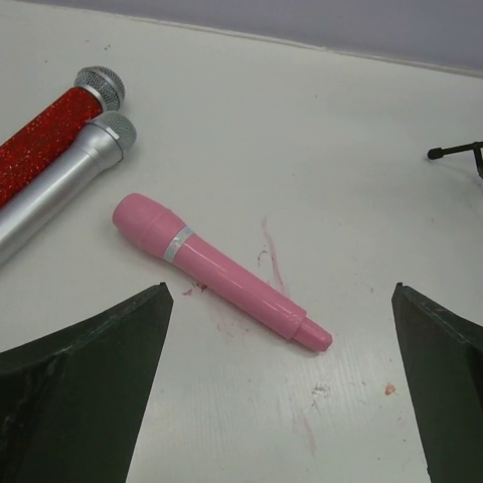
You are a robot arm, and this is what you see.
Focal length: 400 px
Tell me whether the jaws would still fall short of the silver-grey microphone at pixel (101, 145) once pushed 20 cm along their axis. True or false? true
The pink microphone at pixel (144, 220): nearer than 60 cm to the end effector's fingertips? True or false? true
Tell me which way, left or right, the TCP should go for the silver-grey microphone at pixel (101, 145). left
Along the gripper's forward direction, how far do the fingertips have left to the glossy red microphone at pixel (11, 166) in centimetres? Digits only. 19.4
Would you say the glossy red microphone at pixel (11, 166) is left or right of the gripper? left
